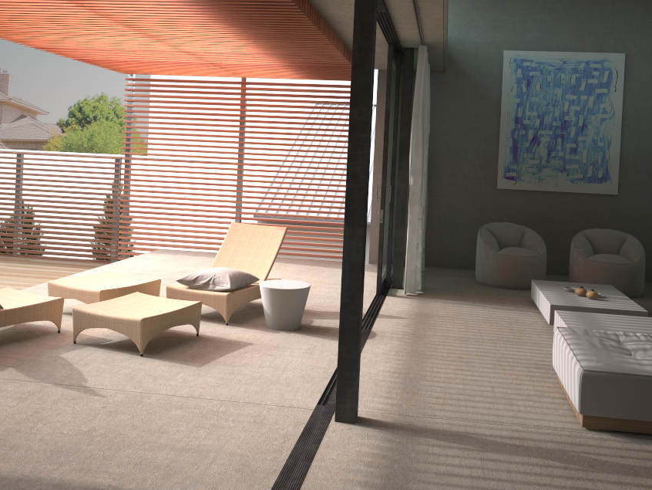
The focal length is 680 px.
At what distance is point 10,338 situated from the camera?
18.7ft

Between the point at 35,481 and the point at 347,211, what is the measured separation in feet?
6.75

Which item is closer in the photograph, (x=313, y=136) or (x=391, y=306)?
(x=391, y=306)

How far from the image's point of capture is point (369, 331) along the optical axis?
629 centimetres

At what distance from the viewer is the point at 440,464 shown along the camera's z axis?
364cm

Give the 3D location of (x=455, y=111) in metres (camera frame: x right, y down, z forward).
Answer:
(1.95, -1.99, 10.01)

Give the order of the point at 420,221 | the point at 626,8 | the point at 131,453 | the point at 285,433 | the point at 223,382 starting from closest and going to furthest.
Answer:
the point at 131,453 → the point at 285,433 → the point at 223,382 → the point at 420,221 → the point at 626,8

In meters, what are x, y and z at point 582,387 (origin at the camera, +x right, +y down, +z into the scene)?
(1.52, 0.84, 4.09)

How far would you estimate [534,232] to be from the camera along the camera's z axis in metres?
9.25

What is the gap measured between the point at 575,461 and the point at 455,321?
124 inches

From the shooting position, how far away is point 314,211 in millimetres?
10619

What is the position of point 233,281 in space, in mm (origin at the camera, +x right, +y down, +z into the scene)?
(-868, 333, 6489)

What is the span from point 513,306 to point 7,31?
20.8ft

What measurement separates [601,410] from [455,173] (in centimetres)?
638

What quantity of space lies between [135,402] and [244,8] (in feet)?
10.4

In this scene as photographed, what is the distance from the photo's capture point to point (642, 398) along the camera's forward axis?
13.2ft

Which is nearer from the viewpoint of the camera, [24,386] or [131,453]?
[131,453]

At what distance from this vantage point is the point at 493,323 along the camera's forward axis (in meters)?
6.80

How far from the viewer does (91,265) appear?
435 inches

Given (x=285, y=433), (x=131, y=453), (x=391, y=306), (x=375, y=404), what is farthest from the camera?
(x=391, y=306)

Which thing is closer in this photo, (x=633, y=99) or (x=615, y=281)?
(x=615, y=281)

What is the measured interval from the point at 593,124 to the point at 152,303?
6.91 metres

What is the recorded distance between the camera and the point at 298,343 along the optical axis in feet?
19.3
